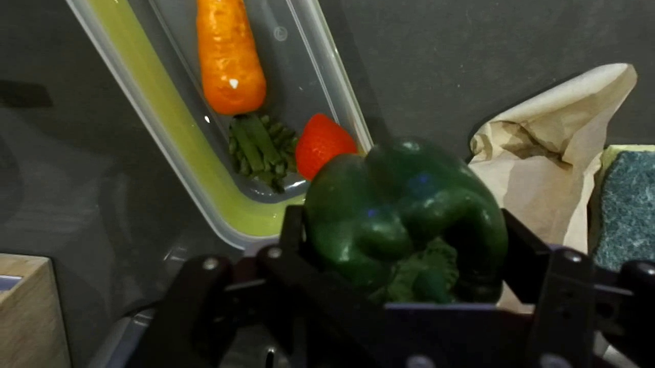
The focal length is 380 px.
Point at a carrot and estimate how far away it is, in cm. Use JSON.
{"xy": [231, 68], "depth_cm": 22.4}
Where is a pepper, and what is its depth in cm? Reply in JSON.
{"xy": [396, 198], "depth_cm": 12.8}
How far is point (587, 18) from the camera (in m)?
0.26
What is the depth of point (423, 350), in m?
0.07
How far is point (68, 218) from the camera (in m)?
0.31
